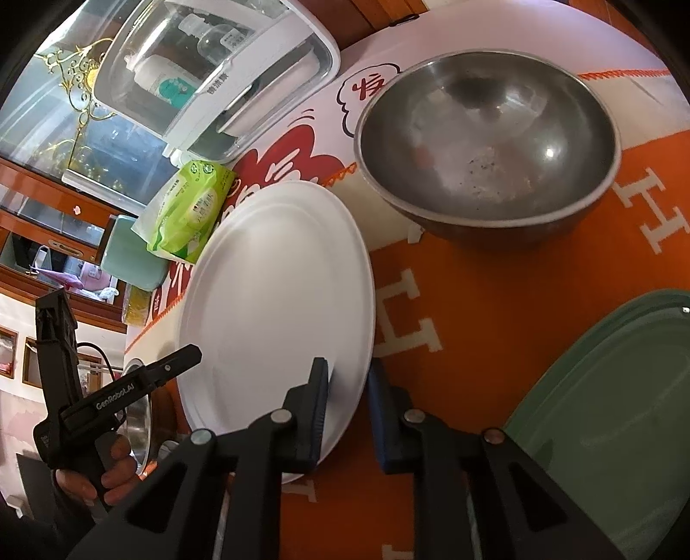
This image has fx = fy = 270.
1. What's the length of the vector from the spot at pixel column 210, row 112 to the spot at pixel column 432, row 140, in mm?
284 millimetres
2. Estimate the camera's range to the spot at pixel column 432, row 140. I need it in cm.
10.2 centimetres
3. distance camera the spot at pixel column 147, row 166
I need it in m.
0.400 metres
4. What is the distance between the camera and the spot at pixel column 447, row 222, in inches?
2.7 inches
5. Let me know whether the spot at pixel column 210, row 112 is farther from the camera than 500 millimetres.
no
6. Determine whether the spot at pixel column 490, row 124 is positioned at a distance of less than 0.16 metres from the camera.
yes
